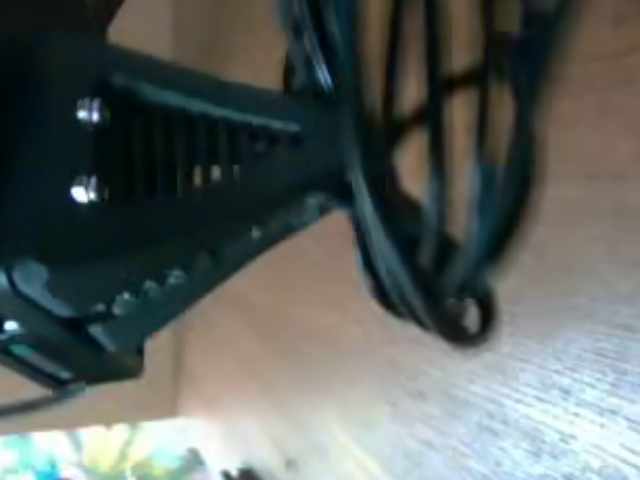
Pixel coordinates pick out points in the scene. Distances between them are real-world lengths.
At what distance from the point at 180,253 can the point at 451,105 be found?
0.443 feet

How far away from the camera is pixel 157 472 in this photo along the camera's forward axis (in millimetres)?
2521

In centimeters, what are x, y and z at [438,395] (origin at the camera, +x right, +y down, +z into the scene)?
(4.6, 6.0, 25.6)

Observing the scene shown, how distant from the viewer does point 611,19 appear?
17.3cm

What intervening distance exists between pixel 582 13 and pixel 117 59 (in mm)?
122

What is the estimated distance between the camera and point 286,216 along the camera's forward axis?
158 mm

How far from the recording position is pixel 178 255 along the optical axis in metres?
0.152

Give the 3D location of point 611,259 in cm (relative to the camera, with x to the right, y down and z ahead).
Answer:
(7.7, 0.5, 17.3)

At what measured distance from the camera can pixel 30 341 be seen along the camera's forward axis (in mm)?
161

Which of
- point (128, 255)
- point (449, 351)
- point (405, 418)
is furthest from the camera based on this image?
point (405, 418)

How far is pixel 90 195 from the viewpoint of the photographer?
148mm

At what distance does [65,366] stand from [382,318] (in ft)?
0.510

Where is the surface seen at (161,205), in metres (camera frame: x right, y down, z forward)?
(-0.034, -0.007, 0.150)

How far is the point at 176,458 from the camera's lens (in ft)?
8.349

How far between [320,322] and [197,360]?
37.0cm

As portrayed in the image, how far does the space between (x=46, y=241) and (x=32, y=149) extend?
23mm

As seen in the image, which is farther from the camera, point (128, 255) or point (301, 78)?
point (301, 78)

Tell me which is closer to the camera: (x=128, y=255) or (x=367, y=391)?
(x=128, y=255)

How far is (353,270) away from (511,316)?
5.01 inches

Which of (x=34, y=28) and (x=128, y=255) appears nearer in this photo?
(x=128, y=255)

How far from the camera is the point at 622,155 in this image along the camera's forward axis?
6.67 inches

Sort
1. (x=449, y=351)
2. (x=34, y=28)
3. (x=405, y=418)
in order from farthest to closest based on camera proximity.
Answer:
(x=405, y=418)
(x=449, y=351)
(x=34, y=28)

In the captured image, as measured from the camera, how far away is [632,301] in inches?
6.53
